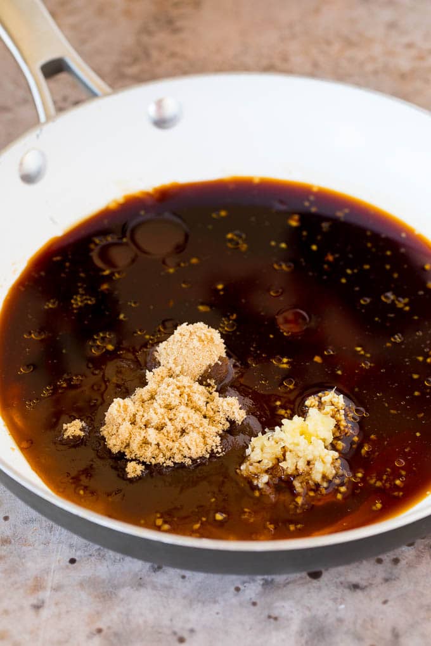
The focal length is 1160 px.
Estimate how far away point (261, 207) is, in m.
0.606
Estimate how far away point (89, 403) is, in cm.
50.2
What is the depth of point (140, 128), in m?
0.627
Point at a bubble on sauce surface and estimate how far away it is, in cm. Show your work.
Pixel: (158, 234)
Edge pixels: (127, 233), (188, 235)
Size in the image = √((188 − 127)² + (235 − 233)²) = 61 px
Actual size ≈ 3.1 cm
Depth = focal length × actual size / size in the image = 1160 × 3.1 / 61 = 59.0 cm
